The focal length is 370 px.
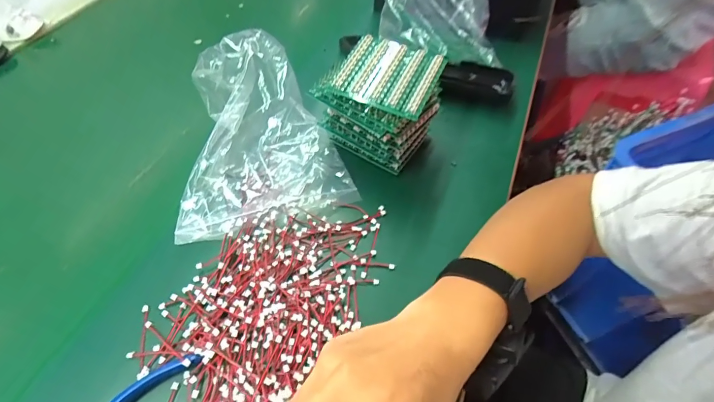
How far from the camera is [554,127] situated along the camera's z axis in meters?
1.32

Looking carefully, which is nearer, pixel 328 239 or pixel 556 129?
pixel 328 239

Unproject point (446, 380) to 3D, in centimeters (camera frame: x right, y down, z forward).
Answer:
(5.2, 10.4, 21.7)

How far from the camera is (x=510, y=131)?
0.48 meters

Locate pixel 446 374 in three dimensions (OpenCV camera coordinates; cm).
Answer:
(5.2, 10.1, 21.9)

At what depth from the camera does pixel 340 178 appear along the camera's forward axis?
39.6 centimetres

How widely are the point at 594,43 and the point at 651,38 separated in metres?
0.13

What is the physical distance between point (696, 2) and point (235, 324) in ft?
3.83

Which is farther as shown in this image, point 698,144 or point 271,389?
point 698,144

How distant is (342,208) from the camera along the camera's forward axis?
1.247ft

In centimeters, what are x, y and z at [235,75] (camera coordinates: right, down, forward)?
(-13.7, -14.1, 42.2)

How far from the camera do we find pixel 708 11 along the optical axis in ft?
2.86

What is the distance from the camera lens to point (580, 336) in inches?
26.80

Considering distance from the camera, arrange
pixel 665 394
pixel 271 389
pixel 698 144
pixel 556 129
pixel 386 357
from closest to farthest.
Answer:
1. pixel 386 357
2. pixel 271 389
3. pixel 665 394
4. pixel 698 144
5. pixel 556 129

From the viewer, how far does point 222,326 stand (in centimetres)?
30.0

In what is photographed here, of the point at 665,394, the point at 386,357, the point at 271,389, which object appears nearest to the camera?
the point at 386,357

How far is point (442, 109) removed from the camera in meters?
0.47

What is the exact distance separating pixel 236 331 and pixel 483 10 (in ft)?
1.59

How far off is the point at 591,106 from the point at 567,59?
30.4cm

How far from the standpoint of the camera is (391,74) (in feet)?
1.13

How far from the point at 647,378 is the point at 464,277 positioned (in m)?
0.20

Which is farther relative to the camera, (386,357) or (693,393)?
(693,393)

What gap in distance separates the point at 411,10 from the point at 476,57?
112mm
